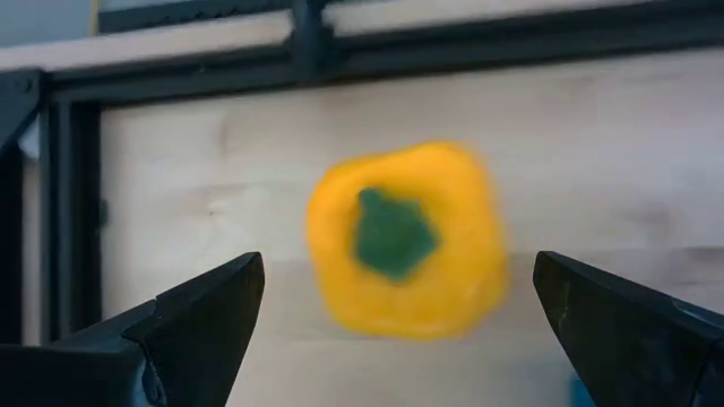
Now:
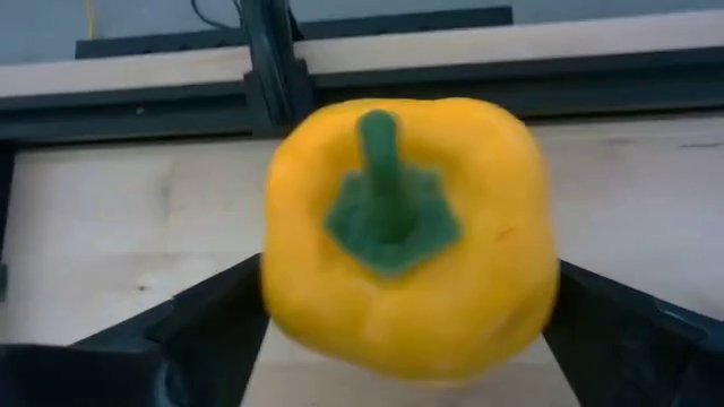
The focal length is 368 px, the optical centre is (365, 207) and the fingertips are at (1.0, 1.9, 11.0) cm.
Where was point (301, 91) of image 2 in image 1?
[332, 49]
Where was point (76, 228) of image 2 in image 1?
[156, 169]
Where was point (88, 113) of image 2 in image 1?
[160, 75]
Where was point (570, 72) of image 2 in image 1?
[545, 24]
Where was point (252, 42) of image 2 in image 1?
[294, 6]
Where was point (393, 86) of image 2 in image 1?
[403, 42]
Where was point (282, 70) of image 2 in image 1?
[316, 32]
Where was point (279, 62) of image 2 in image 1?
[315, 27]
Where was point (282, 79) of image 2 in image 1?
[316, 40]
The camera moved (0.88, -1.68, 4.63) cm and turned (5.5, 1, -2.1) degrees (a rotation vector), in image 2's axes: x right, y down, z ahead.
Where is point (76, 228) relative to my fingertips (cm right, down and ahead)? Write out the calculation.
In image 1: (156, 169)
Lens distortion: small
Without the rotation = (156, 169) rotated by (-5.5, -1, 2.1) degrees = (150, 196)
Parallax in x = 150 - 76 = 74 px
Pixels from centre = 150 - 365 = -215 px
Depth = (focal length * move right - pixels from centre * move ahead) / parallax = (368 * 0.88 - (-215) * 4.63) / 74 = (323.84 - (-995.45)) / 74 = 1319.29 / 74 = 17.8 cm
Right of the camera ~ -14.2 cm
Down from the camera ~ 1.1 cm
Offset = (right, down, depth) - fingertips = (-14.2, 1.1, 17.8) - (1.0, 1.9, 11.0) = (-15.2, -0.8, 6.8) cm
Between the fingers? no
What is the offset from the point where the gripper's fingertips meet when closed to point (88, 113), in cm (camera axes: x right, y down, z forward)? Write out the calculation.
In image 1: (160, 75)
Lens distortion: small
Without the rotation = (160, 75) rotated by (-5.5, -1, 2.1) degrees = (162, 105)
Parallax in x = 162 - 88 = 74 px
Pixels from centre = 162 - 365 = -203 px
Depth = (focal length * move right - pixels from centre * move ahead) / parallax = (368 * 0.88 - (-203) * 4.63) / 74 = (323.84 - (-939.89)) / 74 = 1263.73 / 74 = 17.1 cm
Right of the camera ~ -13.1 cm
Down from the camera ~ -4.4 cm
Offset = (right, down, depth) - fingertips = (-13.1, -4.4, 17.1) - (1.0, 1.9, 11.0) = (-14.1, -6.3, 6.1) cm
Between the fingers? no
